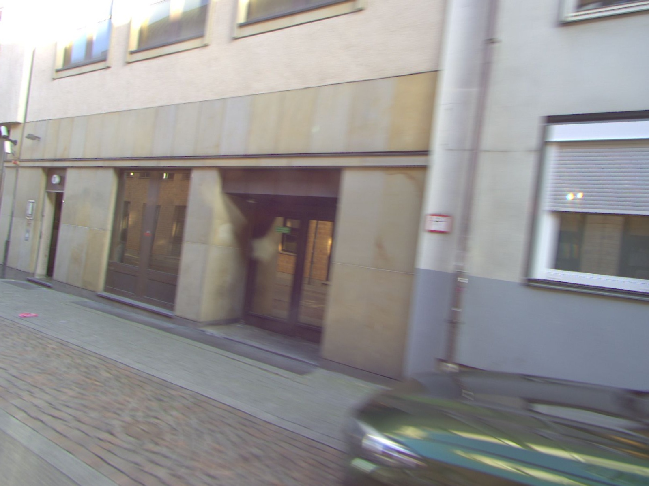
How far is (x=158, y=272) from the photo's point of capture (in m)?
7.46

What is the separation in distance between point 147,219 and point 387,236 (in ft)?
16.4

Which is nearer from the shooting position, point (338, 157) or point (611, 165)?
point (611, 165)

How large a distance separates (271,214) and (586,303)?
5.08m

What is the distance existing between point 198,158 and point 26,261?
20.7ft

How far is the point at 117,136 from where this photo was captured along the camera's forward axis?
325 inches

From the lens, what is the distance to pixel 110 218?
8.25 metres

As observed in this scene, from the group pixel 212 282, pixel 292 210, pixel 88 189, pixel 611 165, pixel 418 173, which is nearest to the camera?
pixel 611 165

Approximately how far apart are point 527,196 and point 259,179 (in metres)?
3.85

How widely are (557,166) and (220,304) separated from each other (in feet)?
17.8

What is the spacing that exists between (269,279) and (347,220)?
330 cm

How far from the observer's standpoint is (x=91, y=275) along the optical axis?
8313 millimetres

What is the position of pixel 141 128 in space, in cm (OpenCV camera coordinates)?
(-365, -219, 790)

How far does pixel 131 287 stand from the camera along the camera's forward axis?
781cm

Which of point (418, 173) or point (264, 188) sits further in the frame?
point (264, 188)

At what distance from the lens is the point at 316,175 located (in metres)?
5.92

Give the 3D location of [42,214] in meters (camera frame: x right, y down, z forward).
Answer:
(-7.08, -0.69, 9.81)

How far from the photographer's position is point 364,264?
208 inches

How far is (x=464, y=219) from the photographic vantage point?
4.74m

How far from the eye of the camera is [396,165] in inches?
203

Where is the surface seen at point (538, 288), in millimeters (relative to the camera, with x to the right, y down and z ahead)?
(2254, 464, 4293)

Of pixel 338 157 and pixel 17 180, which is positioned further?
pixel 17 180

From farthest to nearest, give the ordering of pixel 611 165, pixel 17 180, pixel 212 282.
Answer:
pixel 17 180
pixel 212 282
pixel 611 165
